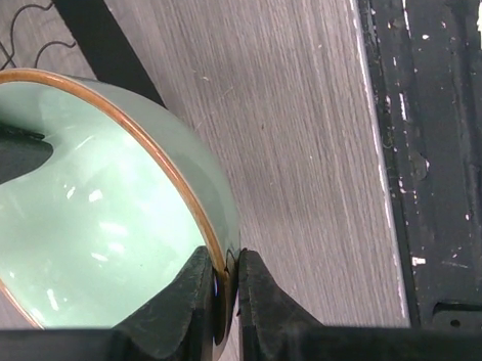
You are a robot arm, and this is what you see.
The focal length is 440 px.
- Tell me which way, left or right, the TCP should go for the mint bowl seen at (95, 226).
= left
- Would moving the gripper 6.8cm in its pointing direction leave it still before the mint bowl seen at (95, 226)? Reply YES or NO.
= NO.
